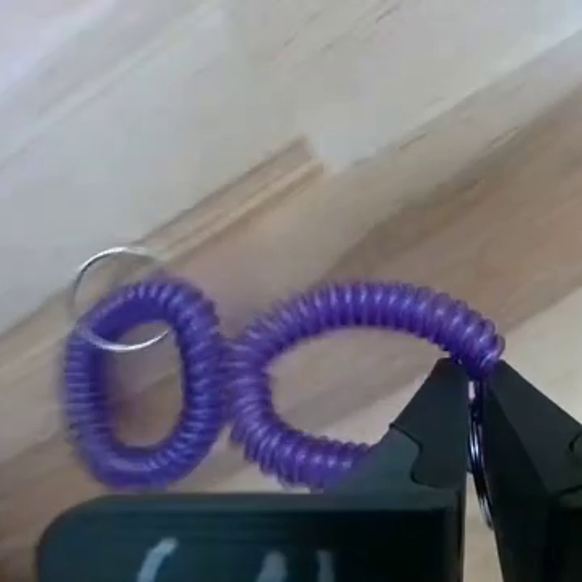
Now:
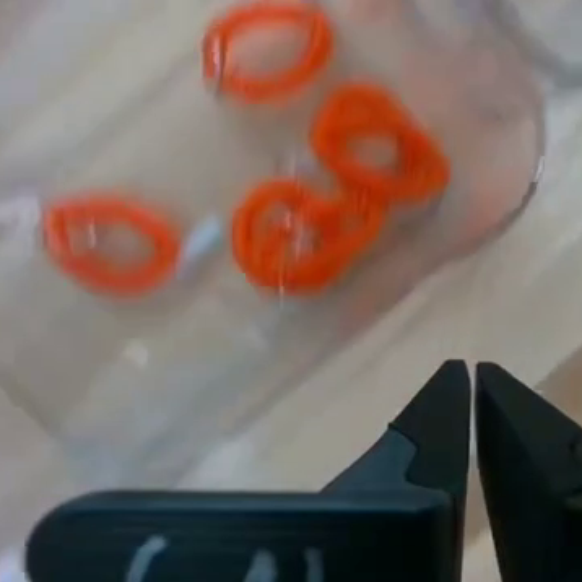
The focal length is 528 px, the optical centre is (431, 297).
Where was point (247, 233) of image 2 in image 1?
out of view
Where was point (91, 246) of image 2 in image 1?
out of view
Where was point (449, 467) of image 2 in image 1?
on the gripper
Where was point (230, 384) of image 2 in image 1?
out of view
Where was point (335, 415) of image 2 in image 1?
out of view
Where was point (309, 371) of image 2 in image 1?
out of view
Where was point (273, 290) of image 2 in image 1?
out of view
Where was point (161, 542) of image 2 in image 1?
on the gripper
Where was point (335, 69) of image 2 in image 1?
out of view
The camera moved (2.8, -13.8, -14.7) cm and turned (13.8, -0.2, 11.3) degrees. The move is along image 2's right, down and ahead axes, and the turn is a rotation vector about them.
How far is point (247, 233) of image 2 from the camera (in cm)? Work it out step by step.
In image 1: out of view, so can't triangulate
Estimated depth ≈ 24.1 cm
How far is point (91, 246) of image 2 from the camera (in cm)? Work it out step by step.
In image 1: out of view, so can't triangulate
Estimated depth ≈ 24.2 cm
